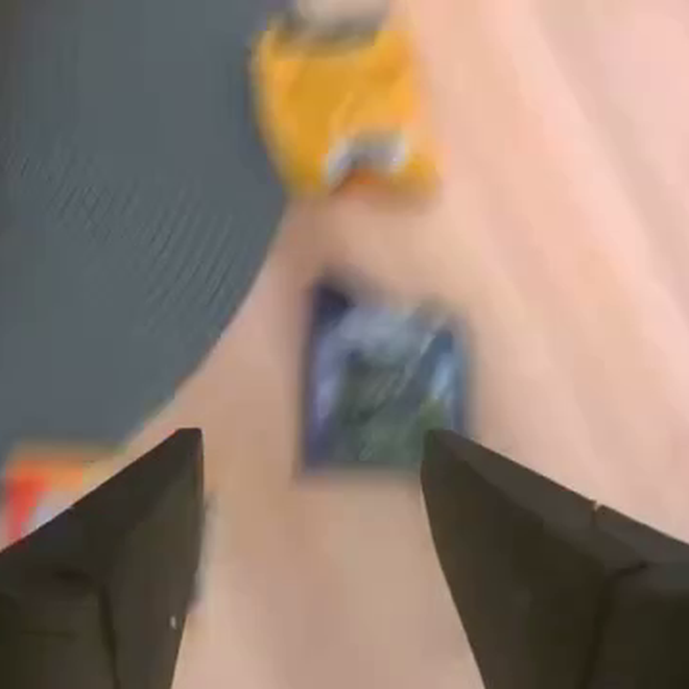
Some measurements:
Q: Is rightward gripper motion going to take it away from the orange packet at [338, 91]? (Y/N)
A: N.
Q: Is the dark blue packet at [379, 377] more than 5.7 cm distant from the gripper fingertips along a straight line? (Y/N)
A: Y.
Q: If the robot picked up the orange packet at [338, 91], which way would it have to carry it in the image to reach the dark blue packet at [379, 377], down or up?
A: down
